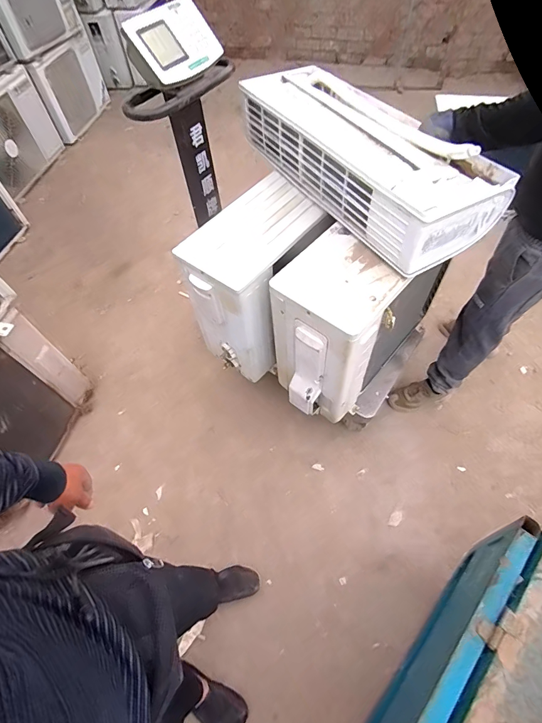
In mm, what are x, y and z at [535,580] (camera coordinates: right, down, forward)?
(590, 488, 824)

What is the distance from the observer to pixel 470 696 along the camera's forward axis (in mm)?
723

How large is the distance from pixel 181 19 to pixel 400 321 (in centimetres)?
115.3

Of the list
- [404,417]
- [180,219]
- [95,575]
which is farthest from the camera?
[180,219]

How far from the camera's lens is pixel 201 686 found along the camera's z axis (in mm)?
1090

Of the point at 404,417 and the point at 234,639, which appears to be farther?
the point at 404,417

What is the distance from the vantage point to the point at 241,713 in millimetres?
1105

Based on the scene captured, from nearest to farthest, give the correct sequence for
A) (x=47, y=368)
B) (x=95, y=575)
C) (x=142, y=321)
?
(x=95, y=575) < (x=47, y=368) < (x=142, y=321)

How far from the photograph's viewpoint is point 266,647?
1.191m

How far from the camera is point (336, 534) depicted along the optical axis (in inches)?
53.74

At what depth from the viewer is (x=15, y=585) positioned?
0.337 m

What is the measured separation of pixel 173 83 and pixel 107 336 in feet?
4.101

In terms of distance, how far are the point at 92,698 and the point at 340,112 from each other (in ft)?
4.614

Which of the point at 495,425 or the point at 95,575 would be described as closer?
the point at 95,575

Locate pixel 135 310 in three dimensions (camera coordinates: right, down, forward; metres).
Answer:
(-0.738, -0.278, 2.004)

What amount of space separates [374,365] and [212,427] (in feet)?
2.423

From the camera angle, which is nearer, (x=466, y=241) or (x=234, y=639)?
(x=466, y=241)

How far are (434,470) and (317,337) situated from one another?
915 millimetres

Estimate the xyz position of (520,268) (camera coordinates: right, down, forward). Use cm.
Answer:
(73.0, -27.0, 107.7)

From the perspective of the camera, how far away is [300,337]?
1.014 meters

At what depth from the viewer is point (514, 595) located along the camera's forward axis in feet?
2.669

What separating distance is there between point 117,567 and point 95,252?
89.61 inches

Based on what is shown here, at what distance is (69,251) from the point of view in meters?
2.401
